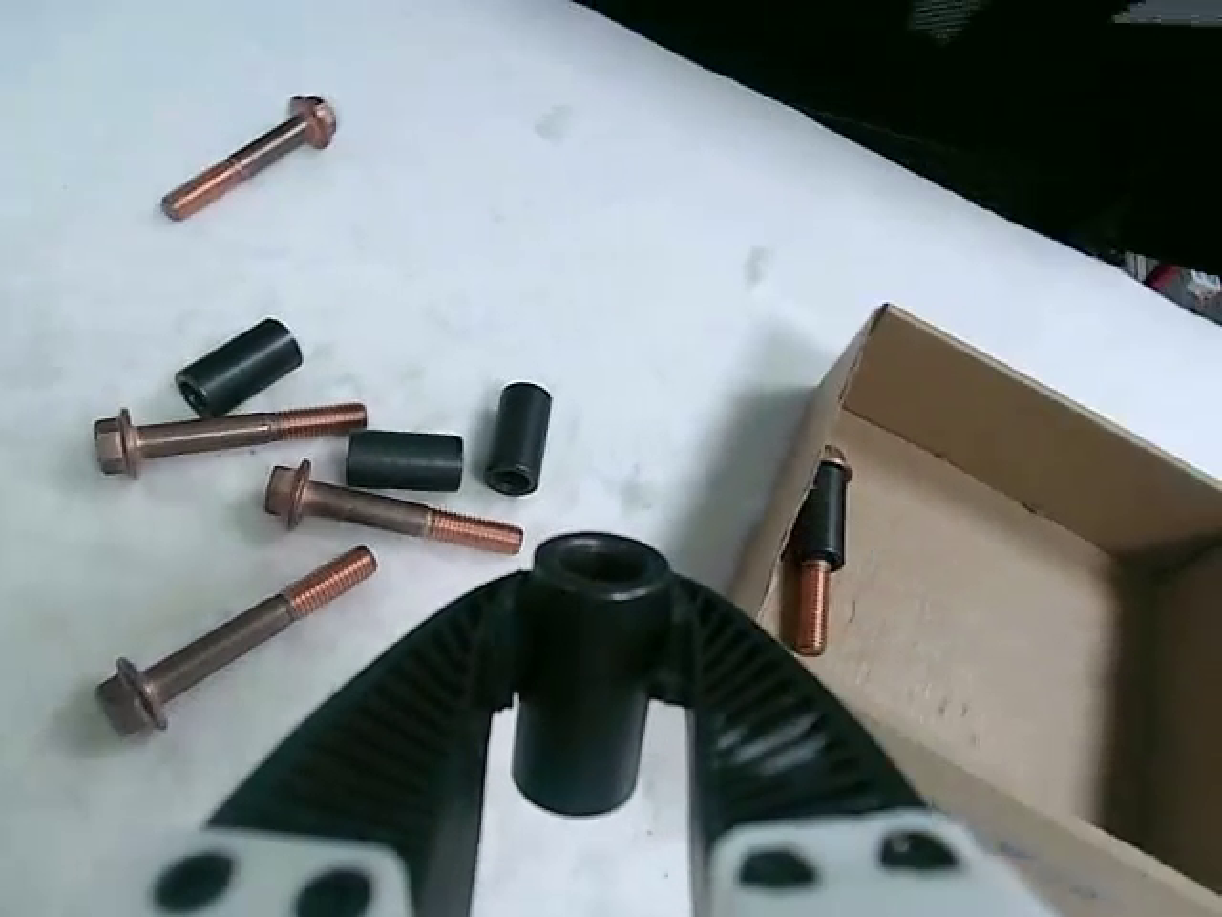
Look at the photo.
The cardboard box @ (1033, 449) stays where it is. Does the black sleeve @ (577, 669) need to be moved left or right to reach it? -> right
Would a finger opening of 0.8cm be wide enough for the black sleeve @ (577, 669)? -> nope
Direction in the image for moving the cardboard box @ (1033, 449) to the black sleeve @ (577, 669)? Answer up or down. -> down
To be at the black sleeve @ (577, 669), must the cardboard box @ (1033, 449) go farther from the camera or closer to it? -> closer
